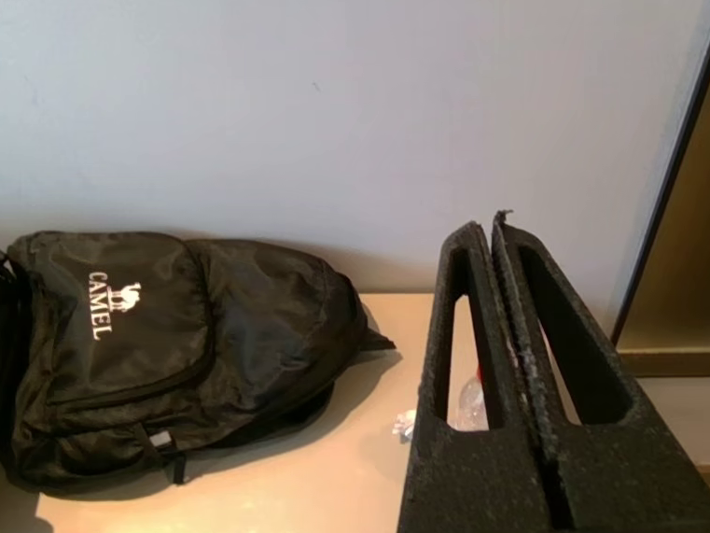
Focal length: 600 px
(1) Which sits in front relative to the camera, the point at (x=72, y=410) or the point at (x=675, y=291)?
Solution: point at (x=72, y=410)
(2) How far is the point at (x=119, y=183) from where the picture was taken? [centimetres] No need to be exact. Number only.
Solution: 71
(3) The point at (x=6, y=107) is less than 84 centimetres from camera, true?
Solution: yes
(4) Distance of the point at (x=225, y=71) from the lens? [centimetres] No need to be exact. Number only.
Solution: 59
(5) So how far away from us is the point at (x=6, y=85) in this picture? [centimetres] No need to be exact. Number only.
Solution: 63
(6) Checking: how far is the point at (x=134, y=347) from my camera right now? [centimetres] No need to be exact. Number only.
Solution: 65
